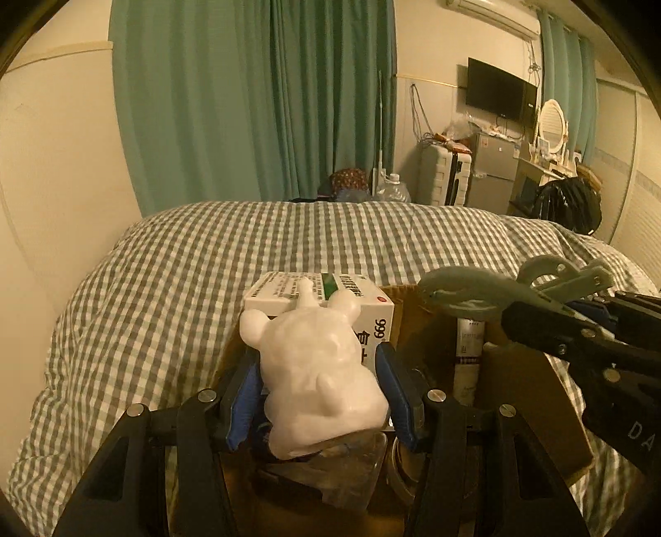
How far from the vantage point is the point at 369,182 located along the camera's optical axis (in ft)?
6.593

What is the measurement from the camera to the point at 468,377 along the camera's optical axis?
0.603ft

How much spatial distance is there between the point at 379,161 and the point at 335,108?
570mm

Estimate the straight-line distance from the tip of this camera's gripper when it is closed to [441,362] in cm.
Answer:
15.7

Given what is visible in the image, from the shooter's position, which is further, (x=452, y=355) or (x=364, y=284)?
(x=452, y=355)

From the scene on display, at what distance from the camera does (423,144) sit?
1.619 meters

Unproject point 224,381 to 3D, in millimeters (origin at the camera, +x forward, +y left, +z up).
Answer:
(86, 36, -37)

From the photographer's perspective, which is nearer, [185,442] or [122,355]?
[185,442]

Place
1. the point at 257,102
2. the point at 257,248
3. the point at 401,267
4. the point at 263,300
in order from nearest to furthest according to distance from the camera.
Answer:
the point at 263,300 < the point at 401,267 < the point at 257,248 < the point at 257,102

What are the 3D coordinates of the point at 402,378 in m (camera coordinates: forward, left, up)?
(0.085, -0.030, -0.035)

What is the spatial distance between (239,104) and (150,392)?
4.068ft

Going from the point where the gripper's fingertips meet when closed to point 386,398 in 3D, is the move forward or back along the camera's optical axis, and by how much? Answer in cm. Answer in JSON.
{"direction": "back", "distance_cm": 4.4}

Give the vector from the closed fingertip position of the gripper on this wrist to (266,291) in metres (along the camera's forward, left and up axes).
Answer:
(0.001, 0.028, 0.030)

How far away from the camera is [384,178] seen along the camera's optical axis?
1.421m

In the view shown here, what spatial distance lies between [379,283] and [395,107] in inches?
74.15

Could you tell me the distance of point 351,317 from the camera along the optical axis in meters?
0.113

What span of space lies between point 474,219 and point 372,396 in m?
0.469

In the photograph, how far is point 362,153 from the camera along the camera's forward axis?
6.274ft

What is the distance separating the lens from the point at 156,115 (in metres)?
0.527

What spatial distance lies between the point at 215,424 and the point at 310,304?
65mm

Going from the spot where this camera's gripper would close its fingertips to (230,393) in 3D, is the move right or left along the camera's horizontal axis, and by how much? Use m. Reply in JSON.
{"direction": "left", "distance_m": 0.030}

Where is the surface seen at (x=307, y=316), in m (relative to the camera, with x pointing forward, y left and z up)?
(0.100, 0.005, -0.013)

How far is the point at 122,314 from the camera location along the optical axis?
236 millimetres

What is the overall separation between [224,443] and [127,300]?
0.290 meters

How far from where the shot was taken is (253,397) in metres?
0.088

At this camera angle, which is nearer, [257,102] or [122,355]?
[122,355]

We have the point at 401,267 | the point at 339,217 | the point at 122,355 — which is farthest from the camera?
the point at 339,217
